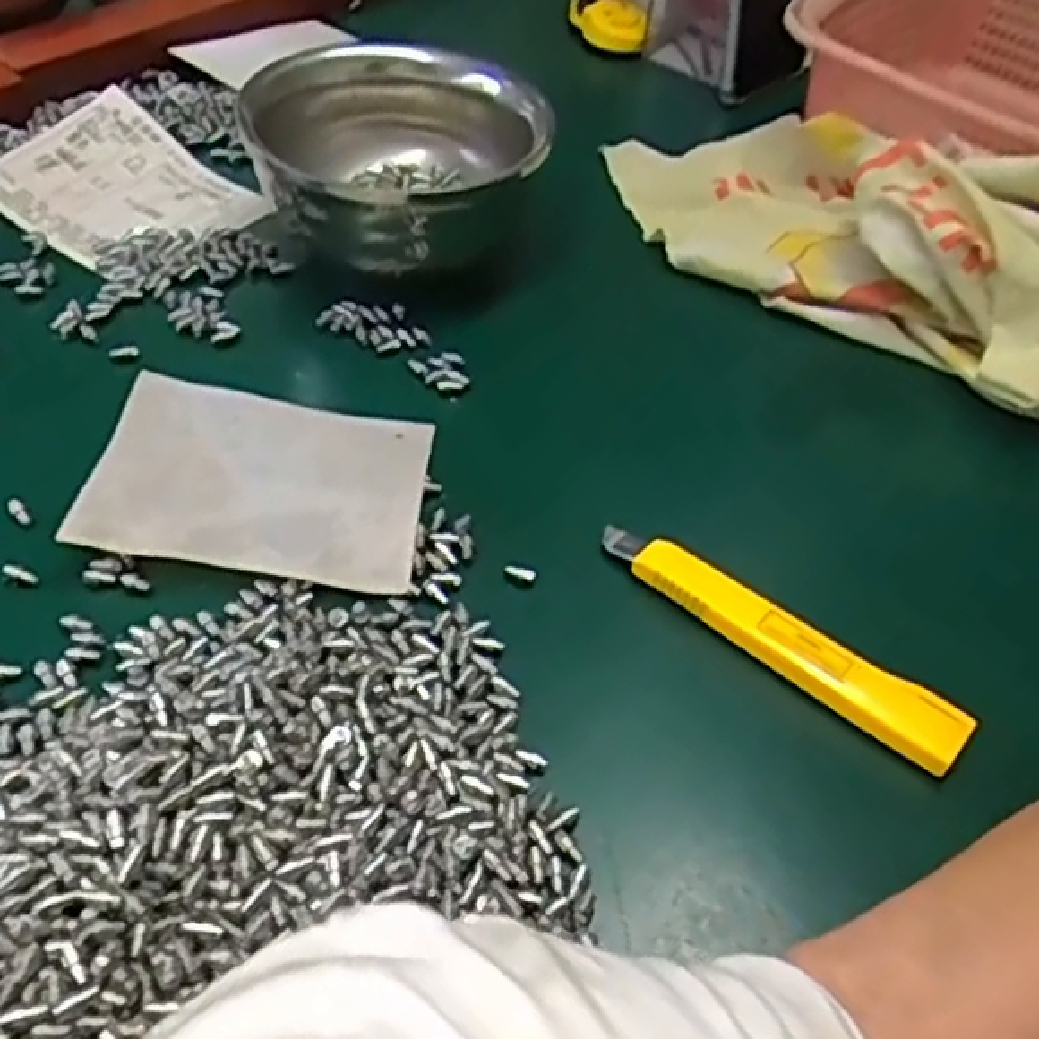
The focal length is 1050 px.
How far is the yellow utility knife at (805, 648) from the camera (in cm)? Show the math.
Edge pixels: (604, 530), (962, 752)
Actual size across the line of sight ≈ 13.4 cm
Size in pixels = √((962 − 604)² + (752 − 530)²) = 421 px
Depth = focal length × actual size ÷ size in pixels = 1050 × 13.4 ÷ 421 = 33.4 cm
